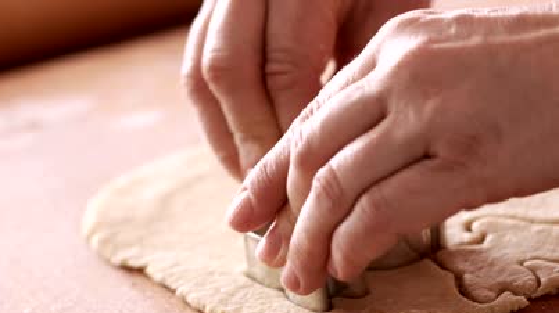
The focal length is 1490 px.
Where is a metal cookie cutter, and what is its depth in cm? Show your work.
Pixel: (332, 284)
Edges: (246, 274), (432, 249)
Apparent size = sqrt((432 - 246)^2 + (274 - 249)^2) = 188 px
Actual size: about 7.0 cm
Depth = focal length * actual size / apparent size = 1490 * 7.0 / 188 = 55.5 cm
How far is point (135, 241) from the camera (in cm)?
60.7
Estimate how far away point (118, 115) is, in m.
0.755
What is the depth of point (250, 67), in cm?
56.6
